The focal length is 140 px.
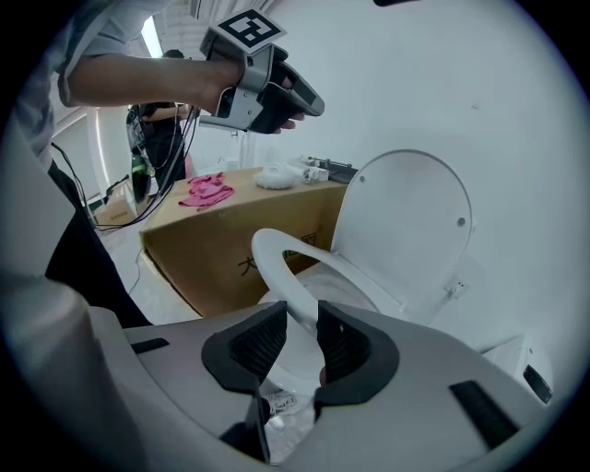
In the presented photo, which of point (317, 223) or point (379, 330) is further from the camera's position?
point (317, 223)

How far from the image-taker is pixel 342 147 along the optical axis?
60.6 centimetres

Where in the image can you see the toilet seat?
(274, 264)

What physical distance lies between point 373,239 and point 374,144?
0.407m

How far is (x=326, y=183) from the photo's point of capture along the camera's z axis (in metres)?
0.560

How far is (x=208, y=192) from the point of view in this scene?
41.0 cm

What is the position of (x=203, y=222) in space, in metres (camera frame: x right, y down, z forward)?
(-0.239, -0.030, 0.305)

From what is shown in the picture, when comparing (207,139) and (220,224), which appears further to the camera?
(207,139)

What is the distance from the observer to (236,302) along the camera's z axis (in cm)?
51.5

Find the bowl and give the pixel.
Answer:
(340, 286)

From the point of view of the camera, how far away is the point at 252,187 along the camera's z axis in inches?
19.24

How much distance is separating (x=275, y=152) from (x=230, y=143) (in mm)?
1601

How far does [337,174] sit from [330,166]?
6.4cm

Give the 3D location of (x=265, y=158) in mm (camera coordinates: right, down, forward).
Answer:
(-365, -801, 1328)

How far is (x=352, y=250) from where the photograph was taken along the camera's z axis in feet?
1.494

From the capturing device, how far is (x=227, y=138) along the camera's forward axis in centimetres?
203.8

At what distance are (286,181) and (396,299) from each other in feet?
1.715

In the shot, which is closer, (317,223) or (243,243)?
(243,243)

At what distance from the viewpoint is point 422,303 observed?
11.05 inches
